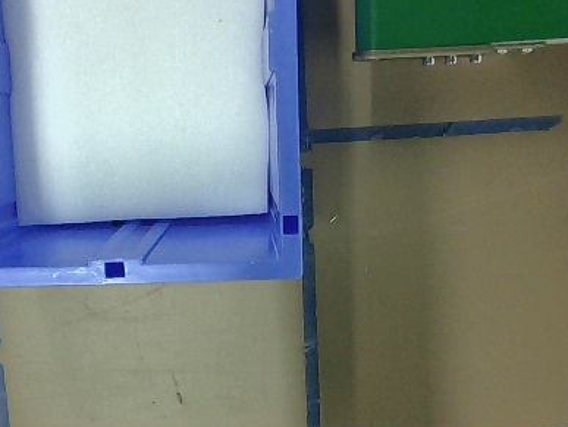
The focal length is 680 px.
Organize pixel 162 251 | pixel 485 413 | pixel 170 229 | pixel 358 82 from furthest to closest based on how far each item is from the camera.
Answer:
pixel 485 413, pixel 358 82, pixel 170 229, pixel 162 251

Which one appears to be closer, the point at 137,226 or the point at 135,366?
the point at 137,226

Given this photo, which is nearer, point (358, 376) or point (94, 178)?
point (94, 178)

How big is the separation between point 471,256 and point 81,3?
0.33m

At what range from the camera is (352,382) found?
1.702ft

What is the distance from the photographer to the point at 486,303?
1.687 ft

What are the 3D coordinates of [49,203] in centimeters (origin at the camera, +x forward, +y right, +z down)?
(45.1, -15.9, -0.7)

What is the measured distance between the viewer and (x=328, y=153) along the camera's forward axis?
0.49m

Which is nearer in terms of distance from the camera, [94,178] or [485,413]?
[94,178]

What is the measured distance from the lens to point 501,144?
1.632 ft

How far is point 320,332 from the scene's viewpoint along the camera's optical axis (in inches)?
20.16

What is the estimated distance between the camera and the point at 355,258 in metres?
0.51

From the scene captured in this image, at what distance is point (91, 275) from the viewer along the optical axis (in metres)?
0.36

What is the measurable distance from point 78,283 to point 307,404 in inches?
9.22

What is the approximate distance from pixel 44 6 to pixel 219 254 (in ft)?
0.68

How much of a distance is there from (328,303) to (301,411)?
0.290 ft

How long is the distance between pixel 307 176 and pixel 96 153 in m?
0.15

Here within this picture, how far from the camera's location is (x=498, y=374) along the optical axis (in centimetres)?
52.2

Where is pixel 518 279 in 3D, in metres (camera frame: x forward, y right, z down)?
(0.512, 0.173, 0.049)

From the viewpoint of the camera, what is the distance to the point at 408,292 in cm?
51.1

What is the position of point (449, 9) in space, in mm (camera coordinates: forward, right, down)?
(412, 97, -120)

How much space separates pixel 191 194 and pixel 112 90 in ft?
0.28

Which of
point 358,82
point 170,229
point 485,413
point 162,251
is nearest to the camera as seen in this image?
point 162,251
